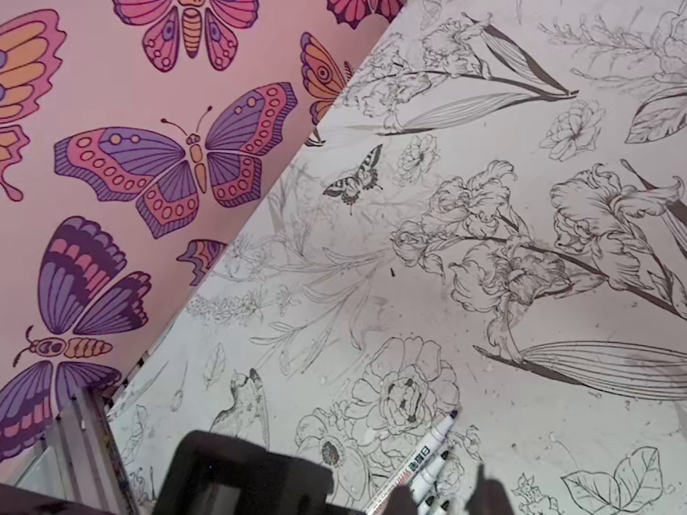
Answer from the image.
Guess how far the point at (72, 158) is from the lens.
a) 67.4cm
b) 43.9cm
a
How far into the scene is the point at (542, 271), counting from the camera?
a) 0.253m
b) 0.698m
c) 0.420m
c
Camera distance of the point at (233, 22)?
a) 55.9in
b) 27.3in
b
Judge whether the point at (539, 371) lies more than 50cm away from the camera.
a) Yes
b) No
b
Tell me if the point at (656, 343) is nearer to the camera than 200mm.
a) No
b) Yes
a
